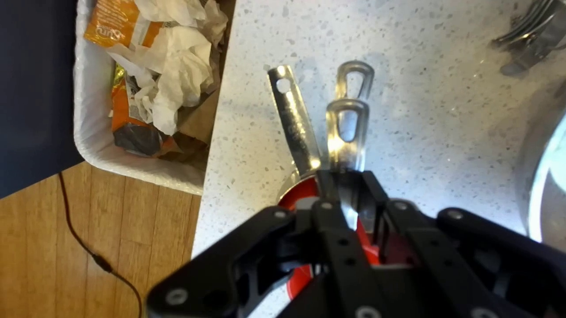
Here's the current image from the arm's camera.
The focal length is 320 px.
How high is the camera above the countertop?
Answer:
about 23.4 cm
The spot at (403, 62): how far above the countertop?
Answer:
about 0.0 cm
